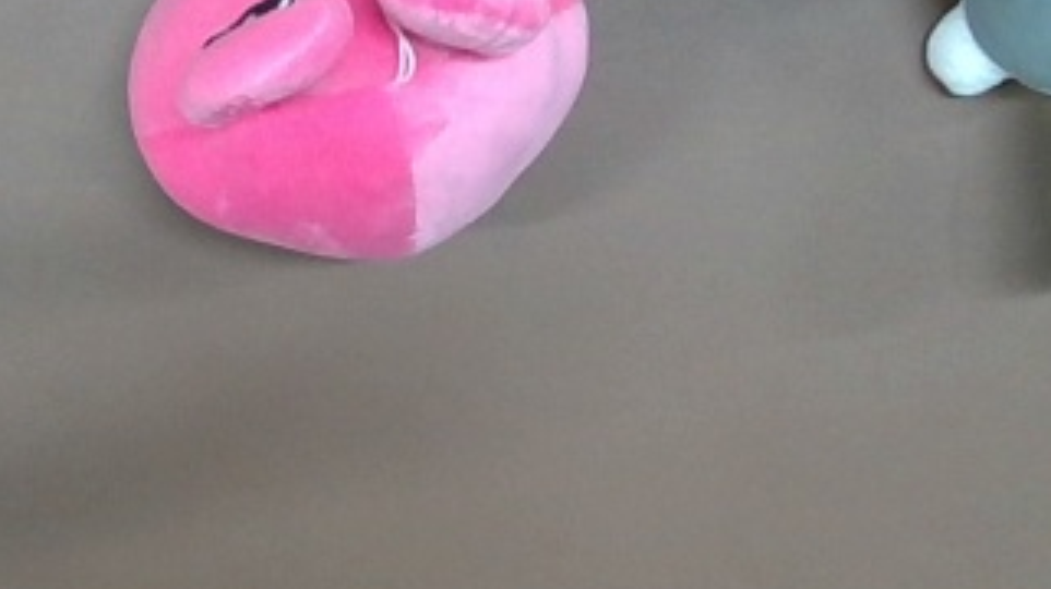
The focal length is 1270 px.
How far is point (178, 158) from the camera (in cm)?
49.7
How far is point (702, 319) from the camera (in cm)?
62.3
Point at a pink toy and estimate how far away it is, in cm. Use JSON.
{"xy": [358, 60], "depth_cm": 43.9}
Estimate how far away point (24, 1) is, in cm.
58.6
